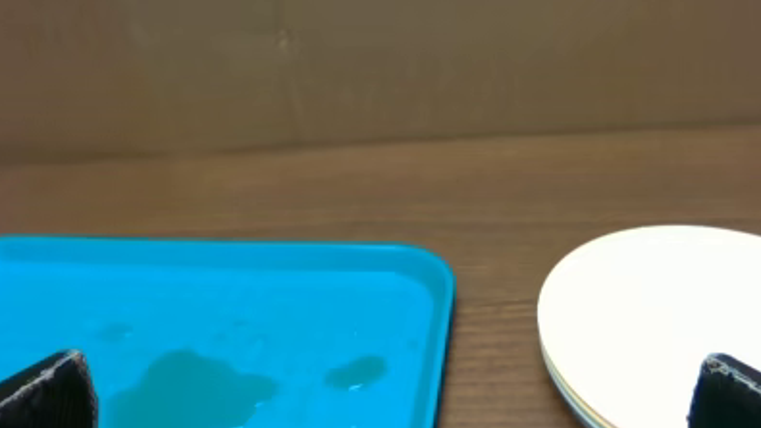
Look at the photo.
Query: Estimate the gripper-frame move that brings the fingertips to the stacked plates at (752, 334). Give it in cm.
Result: right: 19.3 cm, down: 15.3 cm and forward: 19.3 cm
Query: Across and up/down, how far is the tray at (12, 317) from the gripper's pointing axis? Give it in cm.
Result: left: 26.6 cm and down: 21.1 cm
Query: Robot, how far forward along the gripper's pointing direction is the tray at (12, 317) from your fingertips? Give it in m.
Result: 0.275 m
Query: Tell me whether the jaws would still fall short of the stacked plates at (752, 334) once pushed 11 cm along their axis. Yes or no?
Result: yes
